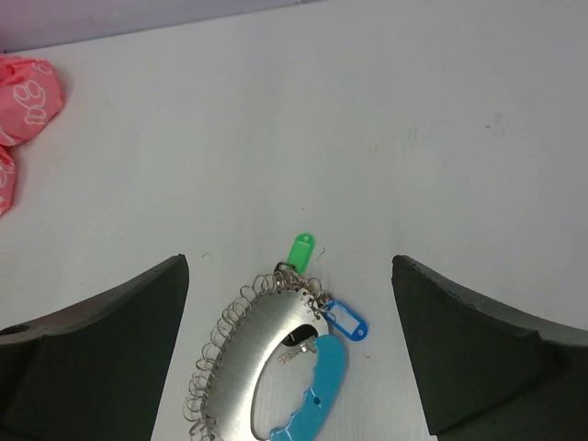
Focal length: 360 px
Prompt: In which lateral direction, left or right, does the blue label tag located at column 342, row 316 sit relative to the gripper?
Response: right

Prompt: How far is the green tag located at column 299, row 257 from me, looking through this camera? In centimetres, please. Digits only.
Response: 39

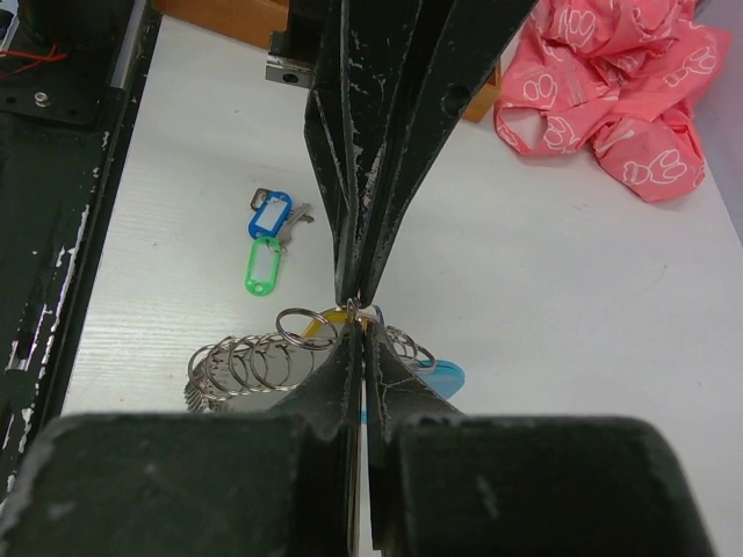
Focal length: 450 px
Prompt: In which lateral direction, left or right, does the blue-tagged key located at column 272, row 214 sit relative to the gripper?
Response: left

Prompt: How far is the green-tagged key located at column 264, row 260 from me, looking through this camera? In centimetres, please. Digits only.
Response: 35

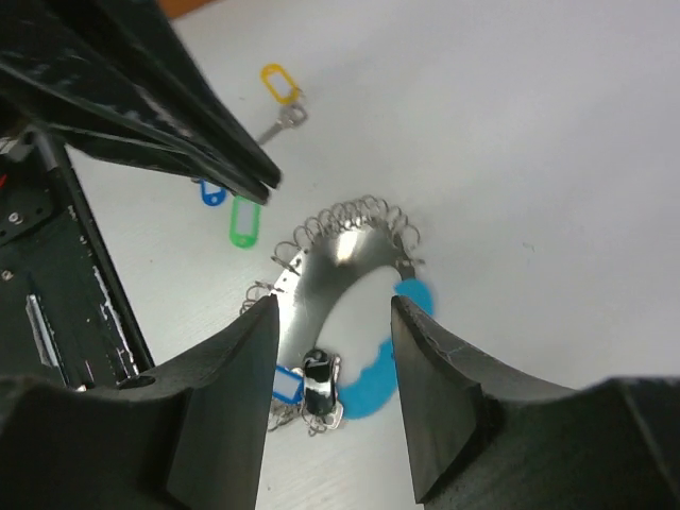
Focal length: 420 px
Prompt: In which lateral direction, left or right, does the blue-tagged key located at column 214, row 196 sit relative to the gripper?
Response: left

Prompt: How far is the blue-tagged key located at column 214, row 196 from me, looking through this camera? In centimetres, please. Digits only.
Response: 37

